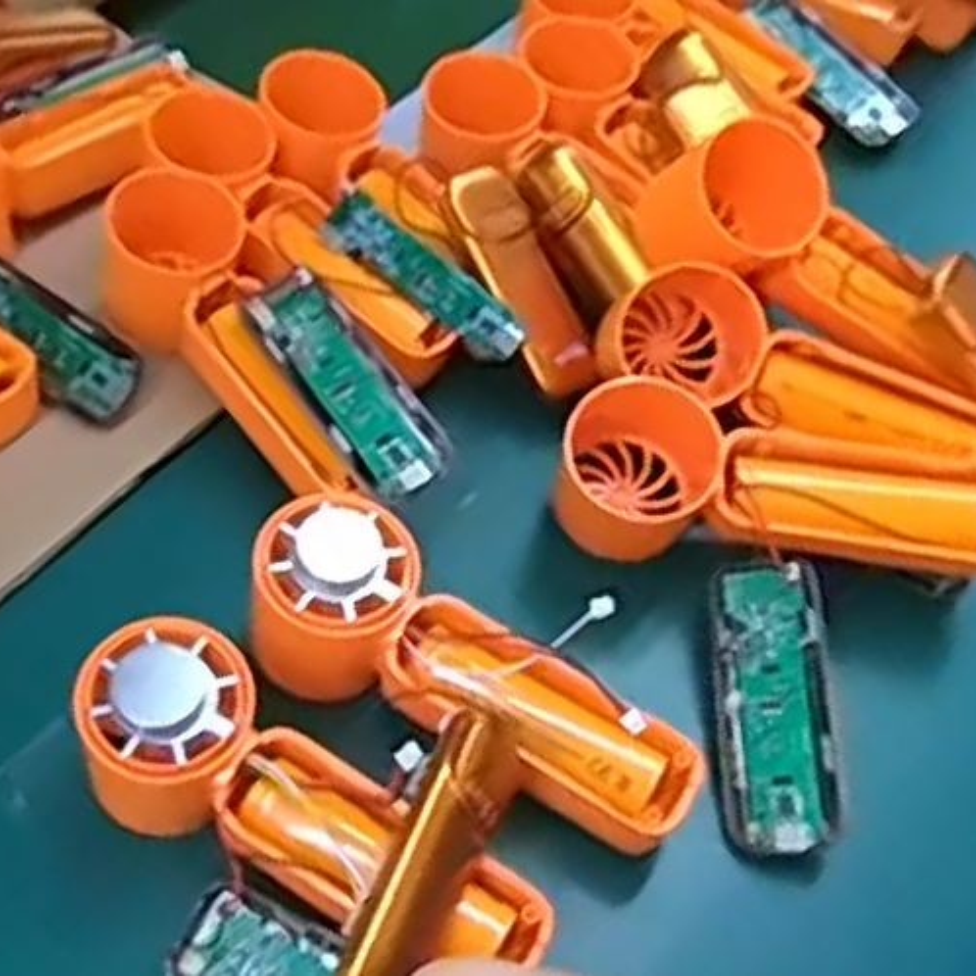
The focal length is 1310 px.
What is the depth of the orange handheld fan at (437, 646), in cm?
35.2
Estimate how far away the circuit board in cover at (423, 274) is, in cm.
43.5
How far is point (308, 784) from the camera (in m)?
0.31
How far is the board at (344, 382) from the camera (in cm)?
39.7
